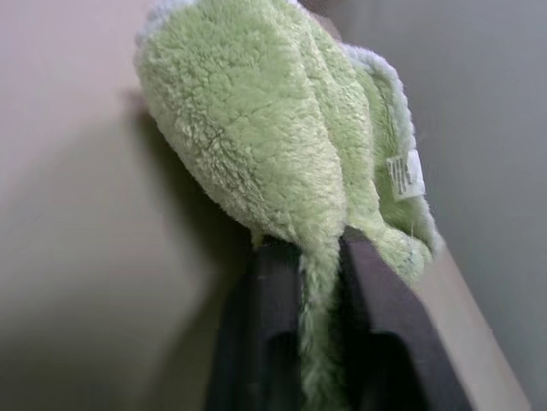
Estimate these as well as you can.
Operator: Does the camera see the spot at pixel x=334, y=350 from a shorter distance than the white tag @ x=404, y=174?
A: No
B: Yes
Robot: B
Operator: How far is the spot at pixel x=174, y=276 from the white tag @ x=404, y=174?
A: 0.044 m
B: 0.436 m
C: 0.203 m
D: 0.094 m
Robot: D
Operator: Camera distance of the spot at pixel x=189, y=313?
A: 0.156 m
B: 0.100 m
Robot: B
Operator: what is distance between the spot at pixel x=334, y=350 and the spot at pixel x=261, y=241
Robot: 0.030 m
Operator: depth from camera for the spot at pixel x=234, y=111
A: 0.081 m
B: 0.466 m
C: 0.260 m
D: 0.145 m
Robot: A
